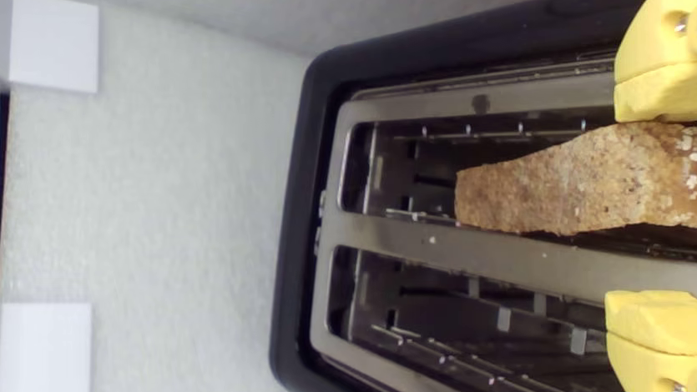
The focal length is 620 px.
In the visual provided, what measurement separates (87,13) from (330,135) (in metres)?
0.21

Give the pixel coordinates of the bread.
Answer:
(593, 182)

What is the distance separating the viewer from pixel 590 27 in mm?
252

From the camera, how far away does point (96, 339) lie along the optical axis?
0.39m

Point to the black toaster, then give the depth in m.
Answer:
(300,231), 0.390 m

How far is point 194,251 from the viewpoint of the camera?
43.9cm

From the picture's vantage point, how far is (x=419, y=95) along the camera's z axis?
1.058 ft

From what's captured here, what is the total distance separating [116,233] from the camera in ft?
1.35

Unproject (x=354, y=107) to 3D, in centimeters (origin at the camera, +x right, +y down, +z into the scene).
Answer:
(0.4, -5.2, 36.6)

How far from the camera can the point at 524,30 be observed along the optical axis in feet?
0.90

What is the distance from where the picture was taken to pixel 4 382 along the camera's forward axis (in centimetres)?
34.5

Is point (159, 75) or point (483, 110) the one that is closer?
point (483, 110)

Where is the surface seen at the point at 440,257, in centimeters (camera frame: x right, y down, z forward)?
(4.4, 2.9, 30.4)

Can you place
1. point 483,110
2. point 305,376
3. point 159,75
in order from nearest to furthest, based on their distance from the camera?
point 483,110, point 305,376, point 159,75

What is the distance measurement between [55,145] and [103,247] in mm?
76

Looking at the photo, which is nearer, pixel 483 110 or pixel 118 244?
pixel 483 110

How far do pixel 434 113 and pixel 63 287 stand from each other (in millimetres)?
253

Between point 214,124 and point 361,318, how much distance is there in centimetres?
19.9

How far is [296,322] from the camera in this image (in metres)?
0.39
